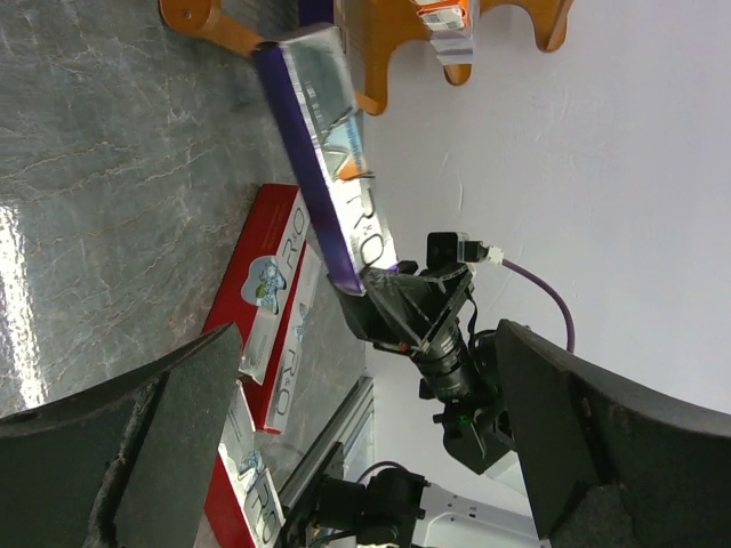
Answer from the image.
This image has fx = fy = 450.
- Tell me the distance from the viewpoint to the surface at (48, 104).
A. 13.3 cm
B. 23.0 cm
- B.
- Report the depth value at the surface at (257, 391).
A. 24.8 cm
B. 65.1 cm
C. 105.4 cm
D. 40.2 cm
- D.
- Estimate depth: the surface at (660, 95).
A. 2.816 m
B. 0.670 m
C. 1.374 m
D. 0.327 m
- B.
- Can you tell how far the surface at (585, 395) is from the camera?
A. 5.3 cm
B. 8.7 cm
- B.
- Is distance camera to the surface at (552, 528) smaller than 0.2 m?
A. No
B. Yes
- B.
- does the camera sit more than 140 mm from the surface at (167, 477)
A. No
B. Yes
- A.
